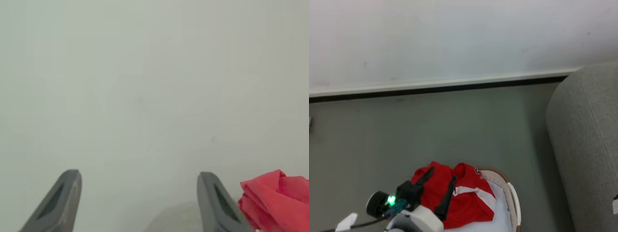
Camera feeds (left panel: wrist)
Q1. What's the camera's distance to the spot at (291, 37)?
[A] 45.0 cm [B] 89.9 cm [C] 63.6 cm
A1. C

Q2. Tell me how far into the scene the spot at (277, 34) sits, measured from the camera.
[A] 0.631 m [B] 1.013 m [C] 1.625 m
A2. A

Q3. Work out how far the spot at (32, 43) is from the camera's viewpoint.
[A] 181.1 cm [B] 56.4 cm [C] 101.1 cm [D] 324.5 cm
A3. B

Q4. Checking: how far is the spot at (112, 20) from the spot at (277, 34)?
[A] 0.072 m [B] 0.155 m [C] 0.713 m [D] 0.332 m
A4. D

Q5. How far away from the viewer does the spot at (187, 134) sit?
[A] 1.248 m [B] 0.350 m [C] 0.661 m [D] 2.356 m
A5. C

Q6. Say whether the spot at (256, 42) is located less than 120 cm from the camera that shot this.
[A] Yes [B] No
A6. A

